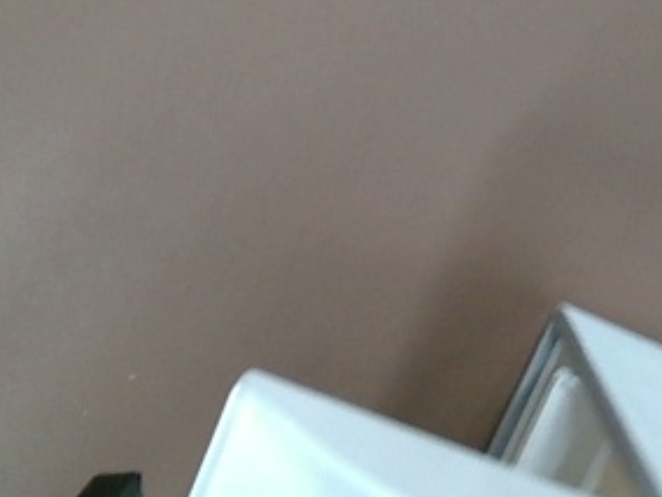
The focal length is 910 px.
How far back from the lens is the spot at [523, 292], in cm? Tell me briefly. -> Around 52.8cm.
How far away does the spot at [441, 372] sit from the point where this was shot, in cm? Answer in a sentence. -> That's 54.6cm.
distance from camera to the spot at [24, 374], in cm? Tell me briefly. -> Somewhere near 57.0cm.
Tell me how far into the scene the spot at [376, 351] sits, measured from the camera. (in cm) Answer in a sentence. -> It's about 54.6cm away.
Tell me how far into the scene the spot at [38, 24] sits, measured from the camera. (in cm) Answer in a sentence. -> The depth is 51.4cm.
